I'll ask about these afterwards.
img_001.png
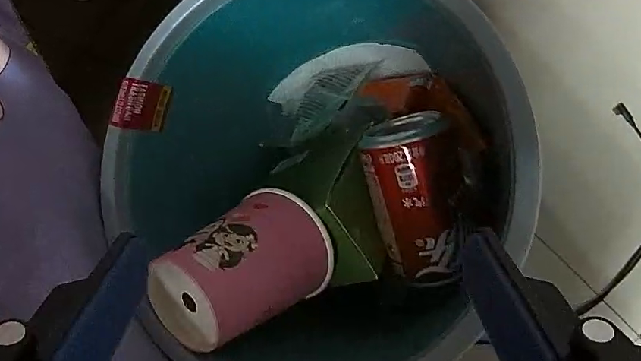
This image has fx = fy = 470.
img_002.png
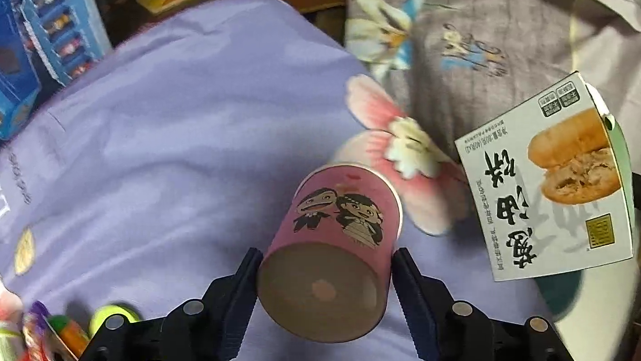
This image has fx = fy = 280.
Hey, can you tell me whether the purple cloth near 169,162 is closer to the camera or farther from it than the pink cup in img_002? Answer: Farther
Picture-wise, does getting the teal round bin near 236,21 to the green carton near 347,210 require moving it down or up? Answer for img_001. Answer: Down
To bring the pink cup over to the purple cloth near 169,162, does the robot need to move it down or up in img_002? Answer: Up
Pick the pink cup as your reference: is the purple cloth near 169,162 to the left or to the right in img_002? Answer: Left
